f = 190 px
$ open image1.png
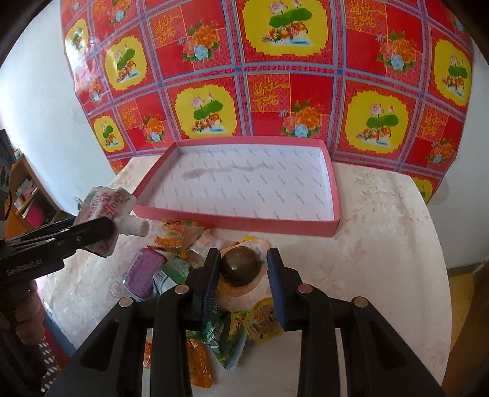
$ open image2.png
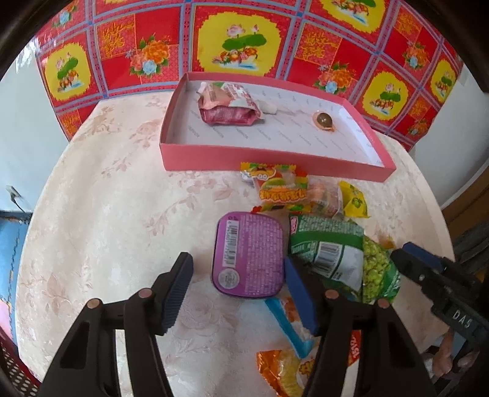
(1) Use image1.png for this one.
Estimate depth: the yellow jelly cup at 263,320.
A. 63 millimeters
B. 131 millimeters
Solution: B. 131 millimeters
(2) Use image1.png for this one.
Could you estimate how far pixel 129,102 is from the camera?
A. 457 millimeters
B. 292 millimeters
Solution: B. 292 millimeters
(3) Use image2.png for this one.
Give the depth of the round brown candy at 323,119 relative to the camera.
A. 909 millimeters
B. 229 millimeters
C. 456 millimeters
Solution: B. 229 millimeters
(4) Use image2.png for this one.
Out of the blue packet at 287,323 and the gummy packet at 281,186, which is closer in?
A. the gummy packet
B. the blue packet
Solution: B. the blue packet
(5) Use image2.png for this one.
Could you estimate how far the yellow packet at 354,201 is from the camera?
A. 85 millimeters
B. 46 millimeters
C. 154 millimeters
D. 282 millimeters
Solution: C. 154 millimeters
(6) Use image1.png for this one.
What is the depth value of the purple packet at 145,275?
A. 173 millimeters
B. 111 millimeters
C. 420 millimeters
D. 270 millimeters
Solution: A. 173 millimeters
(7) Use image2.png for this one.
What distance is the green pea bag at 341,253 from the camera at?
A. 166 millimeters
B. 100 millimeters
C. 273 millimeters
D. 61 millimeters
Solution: B. 100 millimeters
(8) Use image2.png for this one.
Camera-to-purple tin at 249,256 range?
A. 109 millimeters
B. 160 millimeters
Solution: A. 109 millimeters
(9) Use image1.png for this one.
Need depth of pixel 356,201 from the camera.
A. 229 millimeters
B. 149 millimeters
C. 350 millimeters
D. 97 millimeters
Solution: A. 229 millimeters
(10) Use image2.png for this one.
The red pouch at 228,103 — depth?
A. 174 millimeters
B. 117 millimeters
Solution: A. 174 millimeters
